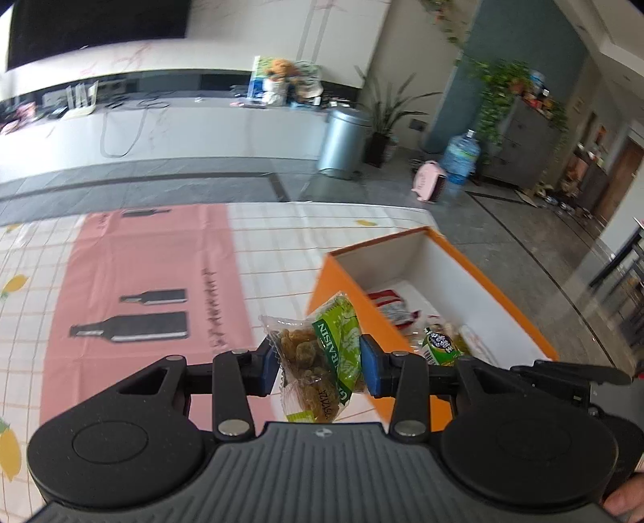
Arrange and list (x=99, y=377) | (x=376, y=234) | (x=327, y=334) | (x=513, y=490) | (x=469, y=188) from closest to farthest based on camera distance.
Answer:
(x=513, y=490) < (x=327, y=334) < (x=99, y=377) < (x=376, y=234) < (x=469, y=188)

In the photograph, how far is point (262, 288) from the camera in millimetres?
425

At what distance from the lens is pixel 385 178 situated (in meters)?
1.904

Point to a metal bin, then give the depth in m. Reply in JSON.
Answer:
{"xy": [345, 138], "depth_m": 1.557}

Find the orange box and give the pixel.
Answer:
(362,314)

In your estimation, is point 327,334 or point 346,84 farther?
point 346,84

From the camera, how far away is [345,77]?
5.536ft

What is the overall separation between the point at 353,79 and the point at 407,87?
45.4 cm

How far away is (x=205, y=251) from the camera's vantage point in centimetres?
44.6

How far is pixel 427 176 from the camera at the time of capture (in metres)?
1.728

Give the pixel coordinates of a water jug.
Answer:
(461,159)

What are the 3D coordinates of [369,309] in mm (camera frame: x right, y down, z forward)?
(46, 40, 295)

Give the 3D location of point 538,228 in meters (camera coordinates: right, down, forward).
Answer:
(1.982, -0.374, 2.233)

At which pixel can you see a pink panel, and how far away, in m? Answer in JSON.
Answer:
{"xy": [153, 281], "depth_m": 0.377}

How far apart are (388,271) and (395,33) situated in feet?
6.481

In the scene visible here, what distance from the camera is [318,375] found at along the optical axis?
132 millimetres

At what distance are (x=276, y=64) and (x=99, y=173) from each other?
1163mm

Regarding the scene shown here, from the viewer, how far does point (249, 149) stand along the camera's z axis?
1.602m

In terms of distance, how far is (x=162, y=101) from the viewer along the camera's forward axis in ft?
4.240

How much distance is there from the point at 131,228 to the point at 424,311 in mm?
515
